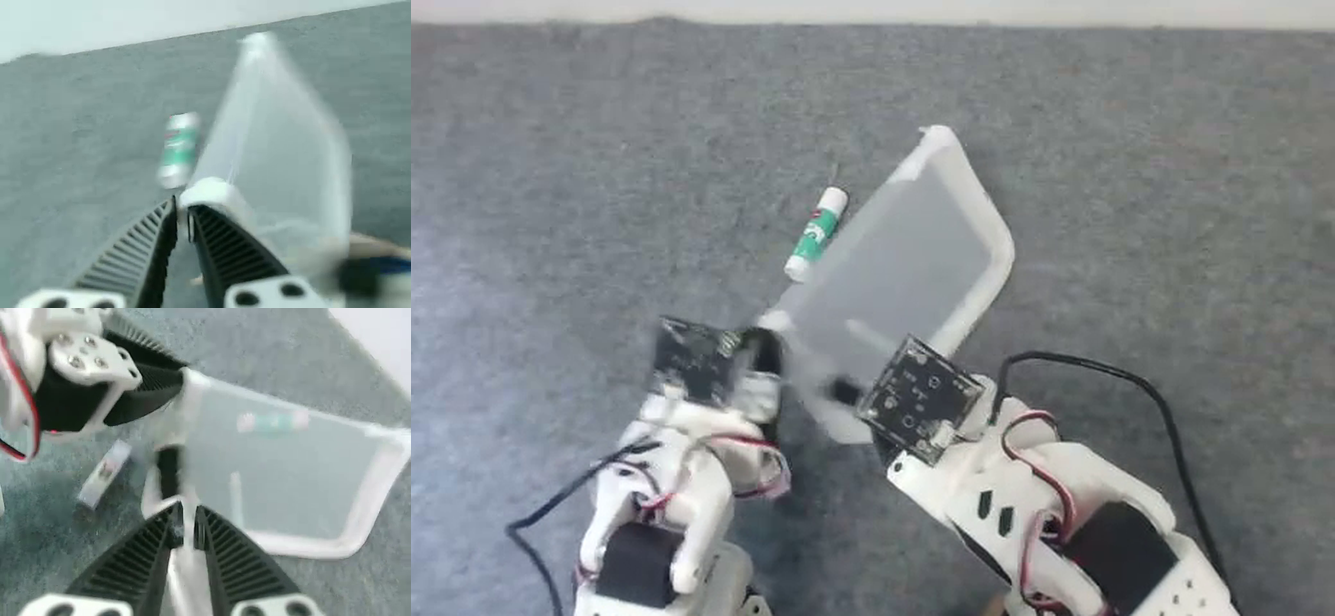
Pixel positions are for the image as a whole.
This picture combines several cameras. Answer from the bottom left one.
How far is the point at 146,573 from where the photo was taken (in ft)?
0.285

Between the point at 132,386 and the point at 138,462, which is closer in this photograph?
the point at 132,386

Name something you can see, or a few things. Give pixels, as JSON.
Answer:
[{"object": "small dark zip slider", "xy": [168, 469]}]

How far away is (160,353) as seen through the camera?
0.178 m

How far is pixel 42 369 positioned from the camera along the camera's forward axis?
0.335 ft

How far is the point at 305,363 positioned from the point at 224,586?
0.391 meters

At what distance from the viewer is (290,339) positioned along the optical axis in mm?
423

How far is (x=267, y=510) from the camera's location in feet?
0.886

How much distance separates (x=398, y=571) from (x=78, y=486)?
12.65 inches

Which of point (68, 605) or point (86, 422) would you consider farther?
point (86, 422)

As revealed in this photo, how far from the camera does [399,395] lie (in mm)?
439

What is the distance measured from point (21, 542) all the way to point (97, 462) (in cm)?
8.6

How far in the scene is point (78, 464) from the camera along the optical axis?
26.1cm

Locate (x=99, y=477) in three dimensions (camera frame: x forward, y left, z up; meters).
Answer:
(0.256, 0.099, -0.013)

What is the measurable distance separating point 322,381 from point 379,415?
0.300 feet

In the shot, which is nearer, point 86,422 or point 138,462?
point 86,422

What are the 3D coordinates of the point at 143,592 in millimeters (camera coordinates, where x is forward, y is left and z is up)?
(79, 19, -36)

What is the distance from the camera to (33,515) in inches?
9.21
